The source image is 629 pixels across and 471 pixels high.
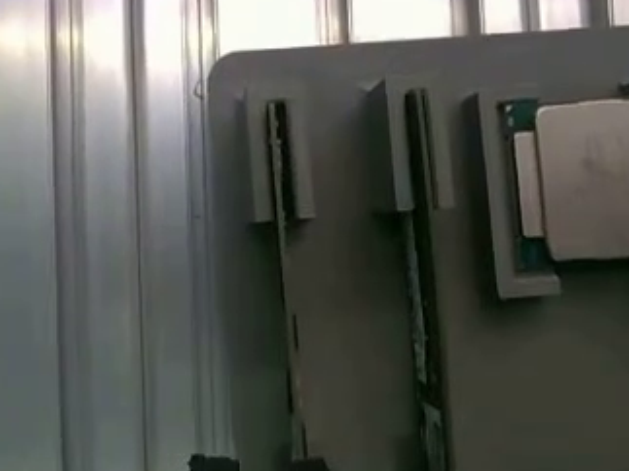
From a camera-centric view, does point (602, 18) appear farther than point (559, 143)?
Yes

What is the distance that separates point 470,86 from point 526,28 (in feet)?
0.094

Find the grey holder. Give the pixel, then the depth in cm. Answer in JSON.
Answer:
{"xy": [618, 403], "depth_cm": 23.0}

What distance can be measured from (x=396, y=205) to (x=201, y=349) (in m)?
0.070

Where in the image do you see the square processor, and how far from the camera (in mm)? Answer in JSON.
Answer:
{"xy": [604, 180], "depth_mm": 216}

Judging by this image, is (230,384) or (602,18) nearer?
(230,384)

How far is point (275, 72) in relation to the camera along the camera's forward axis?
218mm

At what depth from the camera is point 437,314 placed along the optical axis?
0.204 meters

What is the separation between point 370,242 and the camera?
0.723 feet

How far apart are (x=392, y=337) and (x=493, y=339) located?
2.9 cm

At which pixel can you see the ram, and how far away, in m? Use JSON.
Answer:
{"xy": [283, 289], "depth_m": 0.211}

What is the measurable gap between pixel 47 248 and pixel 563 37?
0.531ft

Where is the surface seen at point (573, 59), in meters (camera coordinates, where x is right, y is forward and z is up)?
(0.075, 0.231, 0.052)

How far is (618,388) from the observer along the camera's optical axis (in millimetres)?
230

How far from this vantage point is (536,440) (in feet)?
0.744

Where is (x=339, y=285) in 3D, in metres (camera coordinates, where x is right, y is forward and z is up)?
(0.007, 0.219, -0.014)

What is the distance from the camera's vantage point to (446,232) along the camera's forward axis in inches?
8.78

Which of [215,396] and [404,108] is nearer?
[404,108]

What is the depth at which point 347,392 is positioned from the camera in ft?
0.718

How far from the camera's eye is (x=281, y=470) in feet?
0.704
